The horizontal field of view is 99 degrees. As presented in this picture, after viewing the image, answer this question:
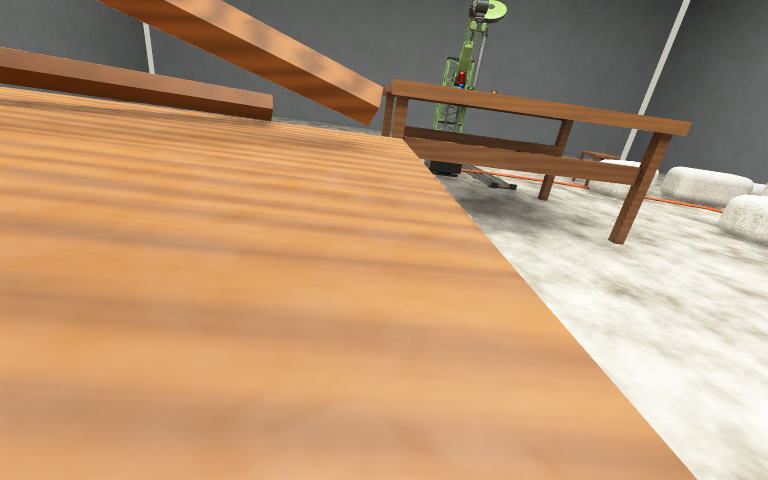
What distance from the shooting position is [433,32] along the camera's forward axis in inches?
301.99

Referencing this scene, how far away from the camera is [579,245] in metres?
2.253

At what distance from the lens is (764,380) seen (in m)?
1.173

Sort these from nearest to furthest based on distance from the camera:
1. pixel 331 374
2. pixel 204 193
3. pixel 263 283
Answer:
pixel 331 374, pixel 263 283, pixel 204 193

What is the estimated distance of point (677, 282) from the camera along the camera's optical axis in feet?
6.181

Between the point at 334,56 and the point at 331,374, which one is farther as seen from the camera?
the point at 334,56

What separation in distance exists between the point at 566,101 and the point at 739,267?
24.663 ft

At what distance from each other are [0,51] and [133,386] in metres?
0.855

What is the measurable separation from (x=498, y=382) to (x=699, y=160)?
9629 millimetres

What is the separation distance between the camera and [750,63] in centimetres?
619.3

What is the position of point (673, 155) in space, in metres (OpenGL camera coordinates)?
(6.591, 1.924, -7.534)

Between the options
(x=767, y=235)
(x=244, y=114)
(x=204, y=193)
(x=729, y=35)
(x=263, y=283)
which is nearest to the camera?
(x=263, y=283)

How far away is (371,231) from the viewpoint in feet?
0.852

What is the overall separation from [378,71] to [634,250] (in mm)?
7219

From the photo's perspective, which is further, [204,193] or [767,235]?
[767,235]

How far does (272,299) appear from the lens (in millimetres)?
161

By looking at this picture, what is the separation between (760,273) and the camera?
220.7 cm

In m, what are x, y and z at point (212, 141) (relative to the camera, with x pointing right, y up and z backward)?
(-0.272, 0.156, -0.525)

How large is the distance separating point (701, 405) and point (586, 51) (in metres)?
9.454

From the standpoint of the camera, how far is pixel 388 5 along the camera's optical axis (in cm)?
742.0

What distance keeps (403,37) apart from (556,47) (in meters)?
3.685

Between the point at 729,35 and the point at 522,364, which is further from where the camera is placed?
the point at 729,35

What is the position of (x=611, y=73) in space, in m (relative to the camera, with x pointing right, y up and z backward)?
(5.643, 4.130, -8.208)
